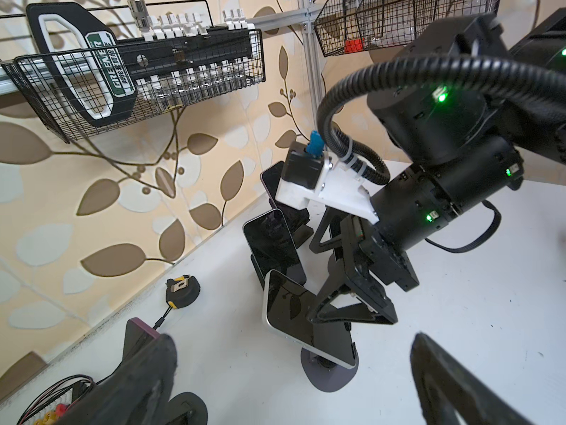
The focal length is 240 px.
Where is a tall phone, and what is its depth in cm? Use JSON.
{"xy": [288, 300], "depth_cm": 27.9}
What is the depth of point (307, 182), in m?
0.195
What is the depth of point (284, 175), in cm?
19.4
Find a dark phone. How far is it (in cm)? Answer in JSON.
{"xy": [265, 231], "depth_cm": 39.4}
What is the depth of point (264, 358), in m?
0.378
